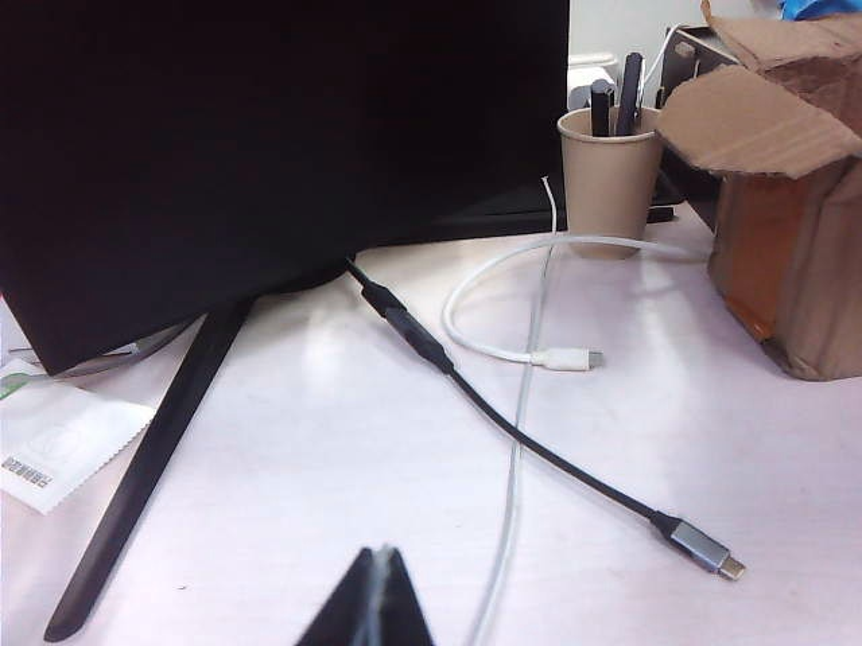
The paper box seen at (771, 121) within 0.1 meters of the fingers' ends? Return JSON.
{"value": false}
